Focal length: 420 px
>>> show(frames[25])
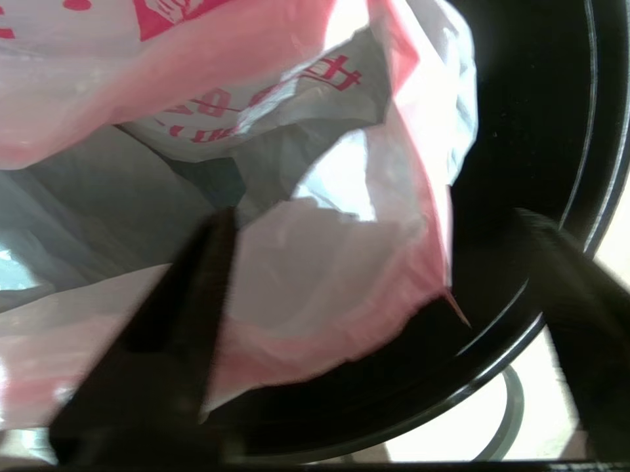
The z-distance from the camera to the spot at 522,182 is 18.3 centimeters.
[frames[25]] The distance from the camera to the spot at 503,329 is 16.7 centimeters.
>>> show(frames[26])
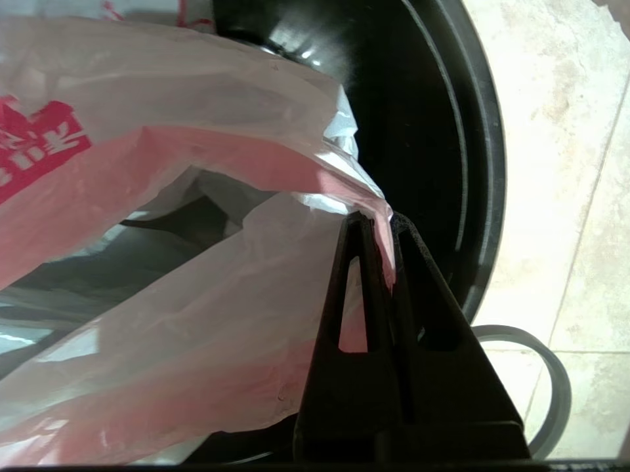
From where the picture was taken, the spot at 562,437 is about 56.6 centimeters away.
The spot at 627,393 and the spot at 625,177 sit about 31.7 centimeters from each other.
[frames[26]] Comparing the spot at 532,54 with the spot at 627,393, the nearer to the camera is the spot at 532,54.
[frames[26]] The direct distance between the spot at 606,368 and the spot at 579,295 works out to 13.2 centimeters.
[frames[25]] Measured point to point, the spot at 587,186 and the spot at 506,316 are 6.3 centimeters apart.
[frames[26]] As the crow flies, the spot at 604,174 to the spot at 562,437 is 37.7 centimeters.
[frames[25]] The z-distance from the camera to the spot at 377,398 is 17.6 centimeters.
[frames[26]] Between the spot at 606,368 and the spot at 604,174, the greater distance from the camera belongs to the spot at 606,368.
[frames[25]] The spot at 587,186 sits 16.1 centimeters from the camera.
